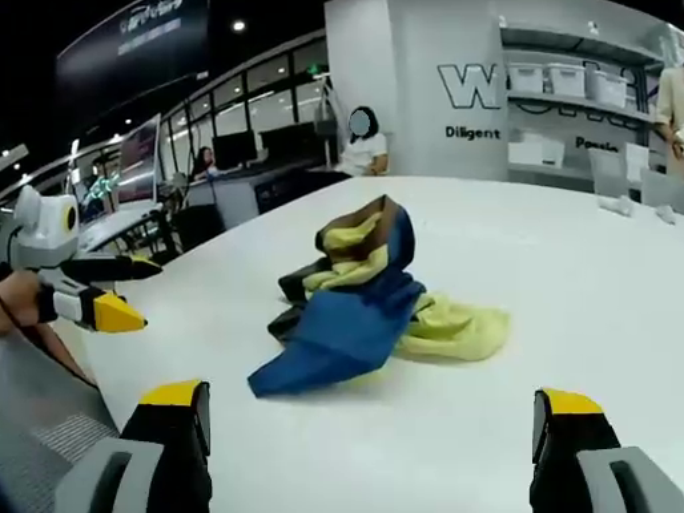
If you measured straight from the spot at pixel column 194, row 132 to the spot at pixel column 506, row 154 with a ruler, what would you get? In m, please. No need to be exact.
That's roughly 5.58 m.
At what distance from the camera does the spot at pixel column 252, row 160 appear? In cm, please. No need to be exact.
About 301 cm from the camera.
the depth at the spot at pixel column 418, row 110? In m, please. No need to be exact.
The spot at pixel column 418, row 110 sits about 2.41 m away.
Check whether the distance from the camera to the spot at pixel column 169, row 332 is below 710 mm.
yes
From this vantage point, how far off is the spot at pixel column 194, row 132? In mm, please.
Estimated at 4827 mm.
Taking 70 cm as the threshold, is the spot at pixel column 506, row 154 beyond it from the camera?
yes
